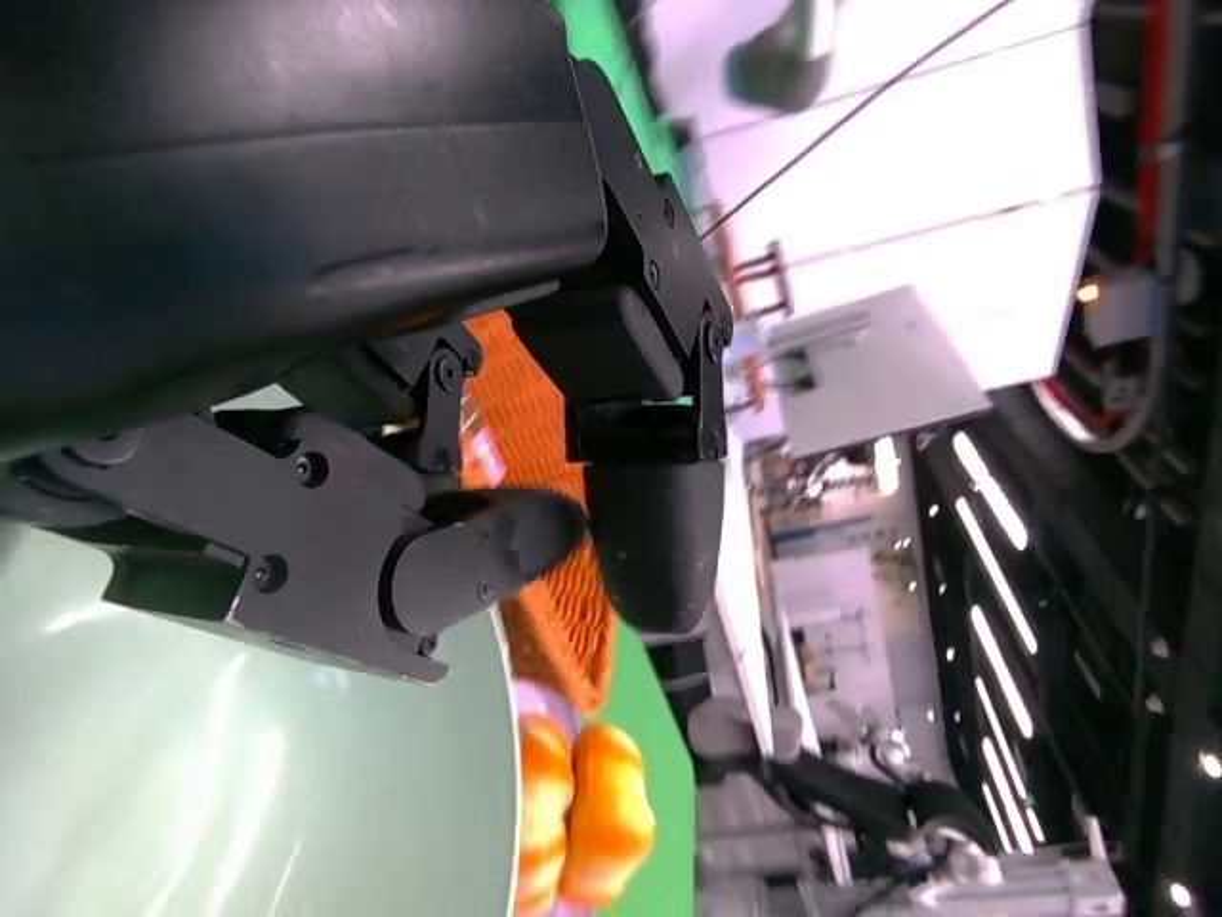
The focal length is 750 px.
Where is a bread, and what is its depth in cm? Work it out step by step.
Pixel: (583, 812)
Endpoints: (570, 813), (655, 823)
Apparent span = √((655 − 570)² + (823 − 813)²) = 86 px
Real span ≈ 5.1 cm
Distance = focal length × real span / apparent span = 750 × 5.1 / 86 = 44.5 cm
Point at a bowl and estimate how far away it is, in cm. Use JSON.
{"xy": [231, 767], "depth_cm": 25.5}
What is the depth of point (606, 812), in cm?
41.7
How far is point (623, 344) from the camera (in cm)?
11.7
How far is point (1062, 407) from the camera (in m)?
5.315
